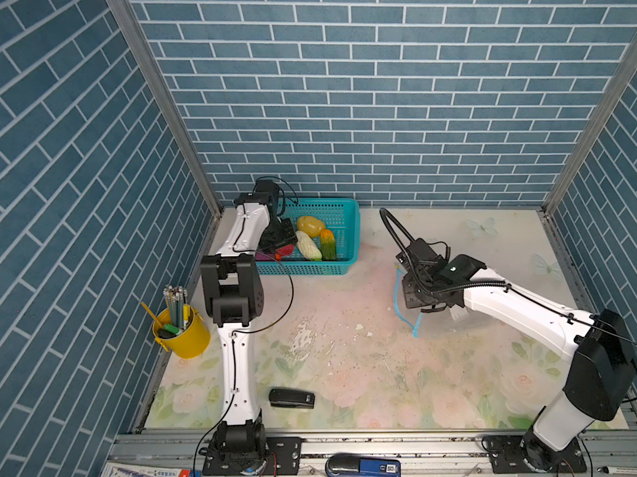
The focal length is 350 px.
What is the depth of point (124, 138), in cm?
80.5
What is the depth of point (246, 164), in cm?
112.6
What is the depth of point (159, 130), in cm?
94.4
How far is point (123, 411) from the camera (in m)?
0.803
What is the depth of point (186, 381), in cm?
85.8
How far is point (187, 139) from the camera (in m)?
1.033
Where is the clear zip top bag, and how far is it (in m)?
(423, 322), 0.811 m
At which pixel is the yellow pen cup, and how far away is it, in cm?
(194, 341), 82.3 cm
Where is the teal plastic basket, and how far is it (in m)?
(342, 216), 1.144 m
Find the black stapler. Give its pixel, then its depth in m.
(279, 397), 0.799 m
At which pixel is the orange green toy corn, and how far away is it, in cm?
(327, 241), 108.0 cm
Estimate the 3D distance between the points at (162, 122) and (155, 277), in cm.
42.1
